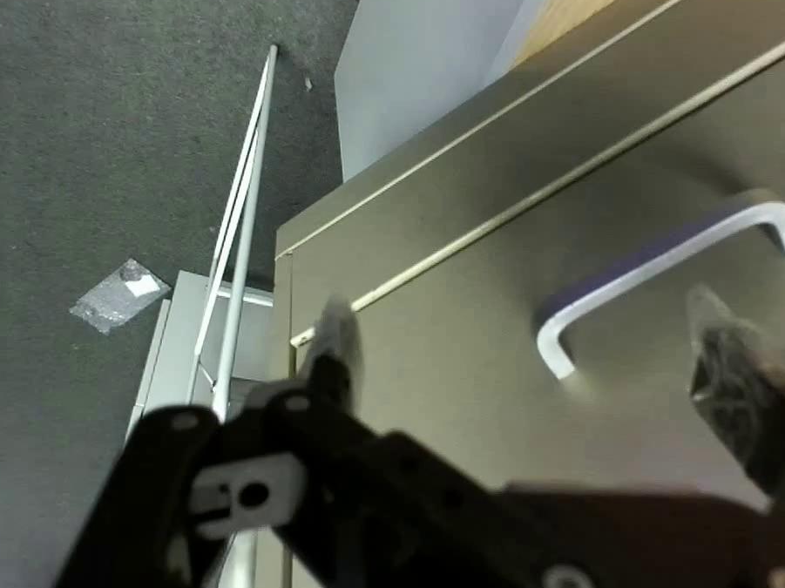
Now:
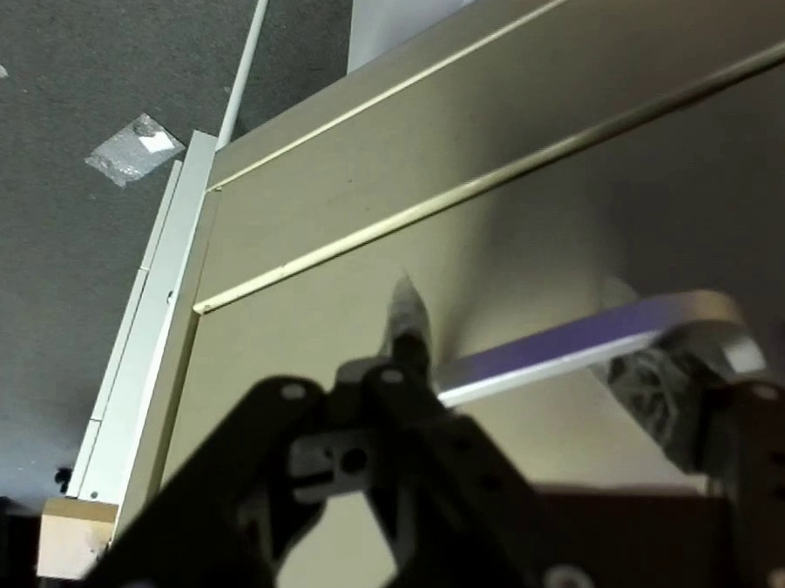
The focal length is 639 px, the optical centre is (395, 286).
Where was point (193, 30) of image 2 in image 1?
[179, 178]
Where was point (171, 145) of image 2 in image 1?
[156, 287]
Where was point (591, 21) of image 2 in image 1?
[599, 73]
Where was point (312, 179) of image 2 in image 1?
[381, 224]
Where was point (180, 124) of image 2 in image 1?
[166, 266]
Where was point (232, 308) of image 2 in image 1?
hidden
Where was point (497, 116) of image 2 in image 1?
[540, 146]
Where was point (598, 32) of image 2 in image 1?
[608, 78]
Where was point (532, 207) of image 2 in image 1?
[589, 198]
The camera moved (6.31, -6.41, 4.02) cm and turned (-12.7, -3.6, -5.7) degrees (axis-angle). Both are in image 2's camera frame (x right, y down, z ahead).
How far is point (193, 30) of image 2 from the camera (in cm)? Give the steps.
Match in image 1: (179, 178)
Lens distortion: small
Corrected for the turn = (179, 178) rotated by (12.7, 3.6, 5.7) degrees = (229, 7)
Disparity in x = 229 − 193 = 36 px
Pixels from centre = 229 − 395 = -166 px
Depth = (focal length × move right − pixels from centre × move ahead) / disparity = (639 × 6.31 − (-166) × 4.02) / 36 = (4032.09 − (-667.32)) / 36 = 4699.41 / 36 = 130.5 cm
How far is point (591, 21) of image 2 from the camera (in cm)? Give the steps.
Match in image 1: (599, 73)
Lens distortion: small
Corrected for the turn = (599, 73) rotated by (12.7, 3.6, 5.7) degrees = (699, -80)
Disparity in x = 699 − 591 = 108 px
Pixels from centre = 699 − 395 = 304 px
Depth = (focal length × move right − pixels from centre × move ahead) / disparity = (639 × 6.31 − 304 × 4.02) / 108 = (4032.09 − 1222.08) / 108 = 2810.01 / 108 = 26.0 cm
